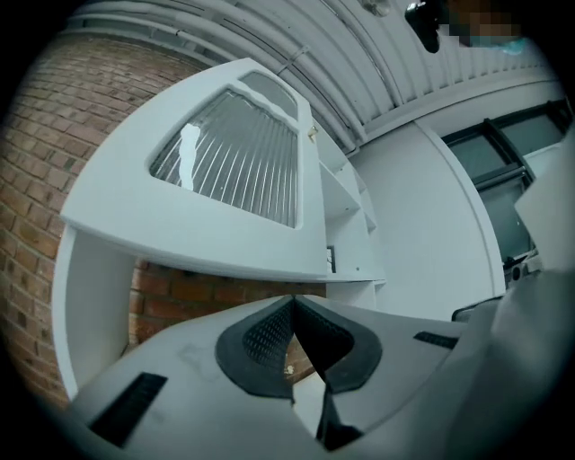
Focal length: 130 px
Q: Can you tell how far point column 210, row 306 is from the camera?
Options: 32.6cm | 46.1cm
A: 32.6cm
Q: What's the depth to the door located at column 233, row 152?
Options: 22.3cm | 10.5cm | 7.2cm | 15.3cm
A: 15.3cm
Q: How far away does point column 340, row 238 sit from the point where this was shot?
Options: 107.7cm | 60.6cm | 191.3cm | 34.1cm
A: 60.6cm
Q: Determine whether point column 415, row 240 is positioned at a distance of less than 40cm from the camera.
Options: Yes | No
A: No
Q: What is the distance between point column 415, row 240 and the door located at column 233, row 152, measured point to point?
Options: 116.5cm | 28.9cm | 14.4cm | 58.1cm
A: 116.5cm
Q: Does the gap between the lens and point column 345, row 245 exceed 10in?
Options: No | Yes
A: Yes
